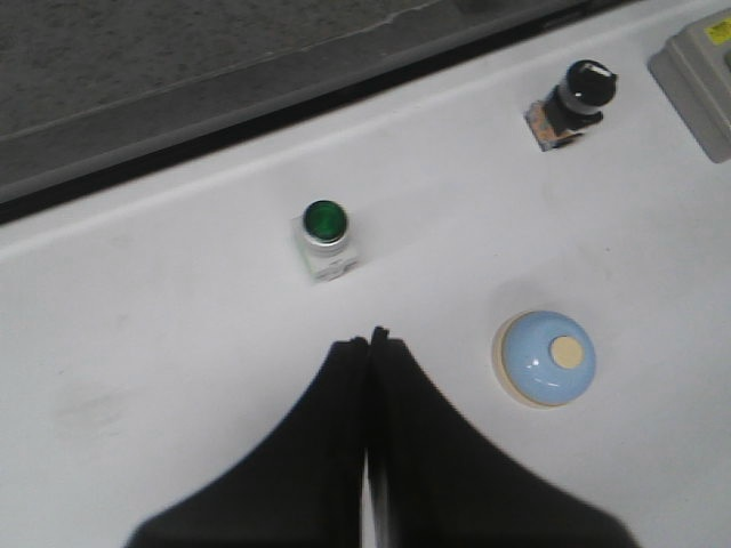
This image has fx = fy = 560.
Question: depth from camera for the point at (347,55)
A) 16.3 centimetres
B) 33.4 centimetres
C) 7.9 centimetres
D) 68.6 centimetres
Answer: B)

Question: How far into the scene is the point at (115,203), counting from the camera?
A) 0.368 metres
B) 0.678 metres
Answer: A)

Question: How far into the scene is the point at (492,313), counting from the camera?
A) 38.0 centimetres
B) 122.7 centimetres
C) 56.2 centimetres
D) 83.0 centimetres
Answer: A)

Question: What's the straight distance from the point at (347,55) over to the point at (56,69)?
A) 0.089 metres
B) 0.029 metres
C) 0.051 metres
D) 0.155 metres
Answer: D)

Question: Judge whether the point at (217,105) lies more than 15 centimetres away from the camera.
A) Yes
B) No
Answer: A)

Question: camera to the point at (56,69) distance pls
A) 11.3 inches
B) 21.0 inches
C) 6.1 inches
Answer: A)

